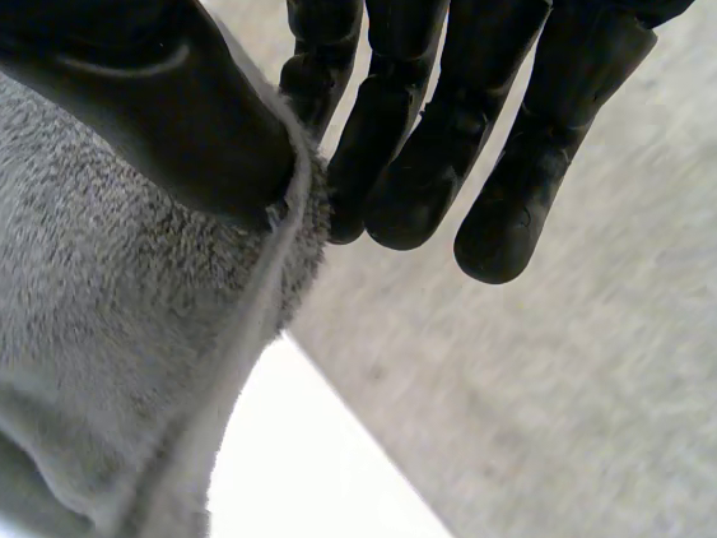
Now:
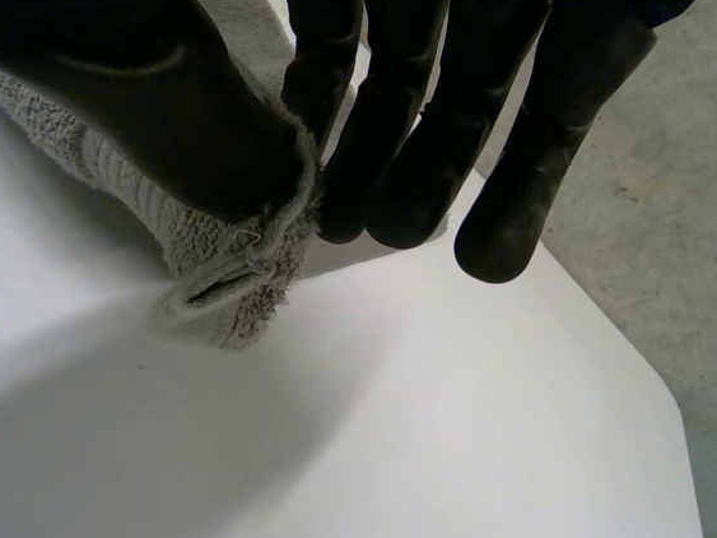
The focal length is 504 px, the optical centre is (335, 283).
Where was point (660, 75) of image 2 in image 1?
[508, 384]
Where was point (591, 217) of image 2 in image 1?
[469, 492]
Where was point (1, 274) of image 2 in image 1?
out of view
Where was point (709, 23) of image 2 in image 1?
[537, 352]
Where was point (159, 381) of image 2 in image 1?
out of view
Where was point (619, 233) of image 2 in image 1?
[493, 509]
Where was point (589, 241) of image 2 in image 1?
[469, 513]
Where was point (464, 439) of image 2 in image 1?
out of view
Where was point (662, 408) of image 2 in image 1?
out of view
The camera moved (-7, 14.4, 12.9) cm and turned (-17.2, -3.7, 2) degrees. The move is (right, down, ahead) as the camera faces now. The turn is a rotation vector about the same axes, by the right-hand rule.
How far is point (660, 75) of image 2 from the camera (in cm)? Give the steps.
Match in image 1: (508, 384)
Lens distortion: small
Without the rotation = (508, 384) rotated by (17.2, 3.7, -2) degrees = (544, 225)
Parallax in y = 225 - 75 = 150 px
Pixels from centre = 225 - 283 = -58 px
Depth = (focal length * move down - pixels from centre * move ahead) / parallax = (504 * 14.4 - (-58) * 12.9) / 150 = (7257.6 - (-748.2)) / 150 = 8005.8 / 150 = 53.4 cm
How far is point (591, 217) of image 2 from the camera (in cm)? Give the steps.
Match in image 1: (469, 492)
Lens distortion: small
Without the rotation = (469, 492) rotated by (17.2, 3.7, -2) degrees = (498, 327)
Parallax in y = 327 - 217 = 110 px
Pixels from centre = 327 - 283 = 44 px
Depth = (focal length * move down - pixels from centre * move ahead) / parallax = (504 * 14.4 - 44 * 12.9) / 110 = (7257.6 - 567.6) / 110 = 6690 / 110 = 60.8 cm
